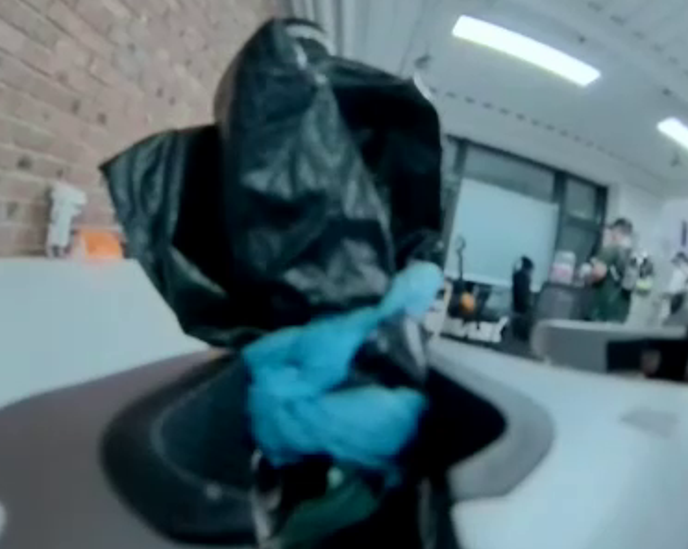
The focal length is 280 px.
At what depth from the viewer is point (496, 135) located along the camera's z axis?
287.1 cm

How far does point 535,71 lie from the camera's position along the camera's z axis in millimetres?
1888

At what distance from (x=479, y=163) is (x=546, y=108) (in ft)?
3.459

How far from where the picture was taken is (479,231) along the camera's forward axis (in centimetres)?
324.2

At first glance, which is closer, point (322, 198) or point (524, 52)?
point (322, 198)

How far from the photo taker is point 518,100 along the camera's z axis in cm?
244.3

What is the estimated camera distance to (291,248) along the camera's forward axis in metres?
0.077

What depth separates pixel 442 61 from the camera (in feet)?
7.060

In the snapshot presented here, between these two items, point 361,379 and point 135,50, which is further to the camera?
point 135,50

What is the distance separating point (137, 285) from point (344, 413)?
0.734 meters

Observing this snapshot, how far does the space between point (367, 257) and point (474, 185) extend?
3.662m

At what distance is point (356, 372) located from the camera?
0.086 m

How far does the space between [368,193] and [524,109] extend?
3790mm

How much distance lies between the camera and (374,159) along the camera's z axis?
92mm

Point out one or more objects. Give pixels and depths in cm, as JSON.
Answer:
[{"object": "umbrella", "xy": [307, 202], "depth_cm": 7.6}, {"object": "blue strap", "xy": [330, 381], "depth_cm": 8.2}]

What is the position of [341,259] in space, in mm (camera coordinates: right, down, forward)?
(-1, -4, 82)

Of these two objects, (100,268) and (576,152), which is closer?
(100,268)

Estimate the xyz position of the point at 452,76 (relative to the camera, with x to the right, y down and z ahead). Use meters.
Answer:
(1.196, -2.025, 2.355)
